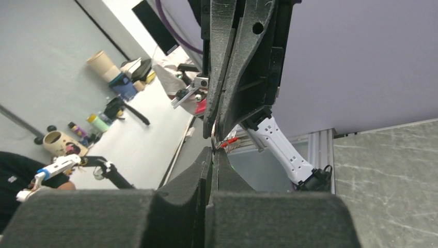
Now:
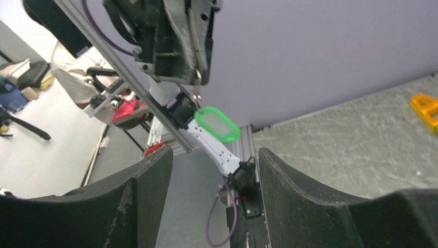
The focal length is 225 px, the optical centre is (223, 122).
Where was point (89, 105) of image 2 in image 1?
[175, 98]
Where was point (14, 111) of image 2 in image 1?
[127, 100]
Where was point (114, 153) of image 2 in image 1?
[197, 142]
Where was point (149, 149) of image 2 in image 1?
[224, 142]
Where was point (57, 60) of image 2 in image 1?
[156, 57]
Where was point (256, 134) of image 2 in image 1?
[338, 140]
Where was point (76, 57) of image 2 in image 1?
[166, 54]
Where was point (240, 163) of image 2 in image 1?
[313, 171]
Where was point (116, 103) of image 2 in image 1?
[199, 96]
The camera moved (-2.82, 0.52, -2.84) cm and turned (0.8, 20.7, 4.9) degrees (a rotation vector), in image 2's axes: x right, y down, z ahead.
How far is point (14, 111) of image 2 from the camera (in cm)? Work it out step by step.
Match in image 1: (127, 100)
Lens distortion: small
With the camera's turn undone = (127, 100) rotated by (-0.8, -20.7, -4.9) degrees = (5, 112)
Shift in x = 5 - 14 = -9 px, too small to triangulate
Estimated depth ≈ 218.6 cm
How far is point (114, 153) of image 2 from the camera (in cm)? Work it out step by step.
Match in image 1: (197, 142)
Lens distortion: small
With the camera's turn undone = (197, 142) rotated by (-0.8, -20.7, -4.9) degrees = (109, 154)
Shift in x = 109 - 114 = -5 px, too small to triangulate
Estimated depth ≈ 263.4 cm
